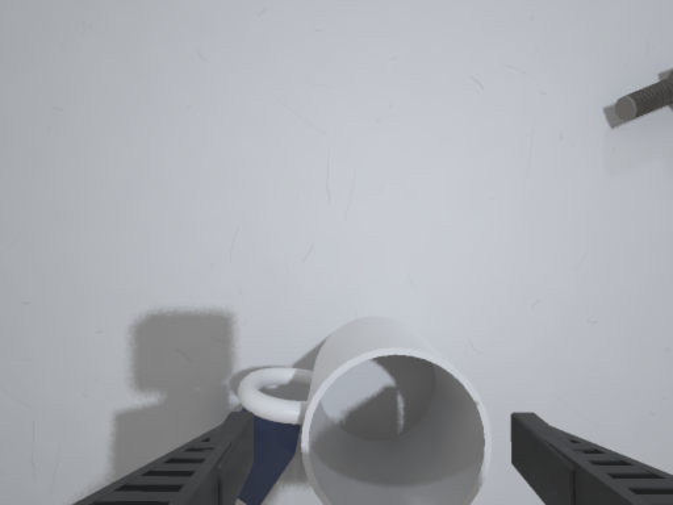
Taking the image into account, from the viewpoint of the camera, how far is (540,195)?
254 millimetres

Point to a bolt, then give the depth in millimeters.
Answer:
(646,100), 235 millimeters

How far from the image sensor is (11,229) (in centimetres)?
25.2

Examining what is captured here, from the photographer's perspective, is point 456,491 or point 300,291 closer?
point 456,491

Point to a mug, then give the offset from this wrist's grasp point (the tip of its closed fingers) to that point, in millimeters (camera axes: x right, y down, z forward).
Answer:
(381, 418), offset (13, 42, 113)

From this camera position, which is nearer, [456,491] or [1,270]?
[456,491]

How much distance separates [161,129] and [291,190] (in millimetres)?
93

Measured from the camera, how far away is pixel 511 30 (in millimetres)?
255

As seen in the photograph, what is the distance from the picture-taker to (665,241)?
25.4 cm

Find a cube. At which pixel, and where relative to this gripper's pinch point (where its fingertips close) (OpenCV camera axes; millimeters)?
(268, 456), offset (-53, 48, 79)

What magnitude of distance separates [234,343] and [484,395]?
0.543ft

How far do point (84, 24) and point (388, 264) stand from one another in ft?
0.829

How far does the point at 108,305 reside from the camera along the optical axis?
252mm

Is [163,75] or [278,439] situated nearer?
[278,439]

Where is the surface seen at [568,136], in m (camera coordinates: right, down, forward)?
(0.152, -0.076, 0.254)

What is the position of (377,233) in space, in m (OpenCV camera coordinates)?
(0.027, -0.012, 0.253)

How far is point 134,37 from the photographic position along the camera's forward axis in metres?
0.254

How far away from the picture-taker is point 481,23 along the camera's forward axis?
0.255m

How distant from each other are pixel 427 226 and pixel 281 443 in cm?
15.7

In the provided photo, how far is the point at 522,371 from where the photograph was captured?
0.253 meters
